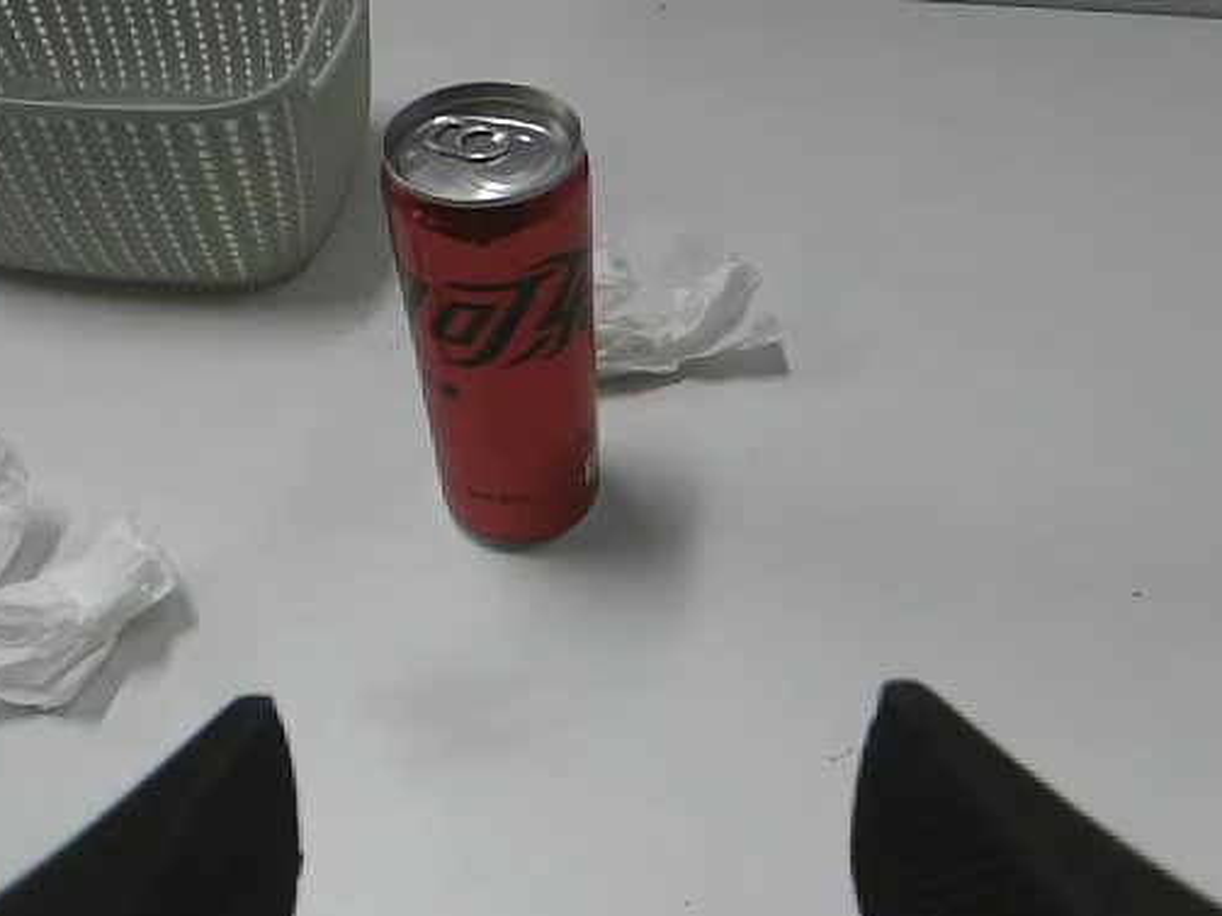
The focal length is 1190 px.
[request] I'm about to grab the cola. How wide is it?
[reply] 5.3 cm.
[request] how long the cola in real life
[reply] 14.7 cm.
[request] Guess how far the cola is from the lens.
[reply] 32.2 cm.
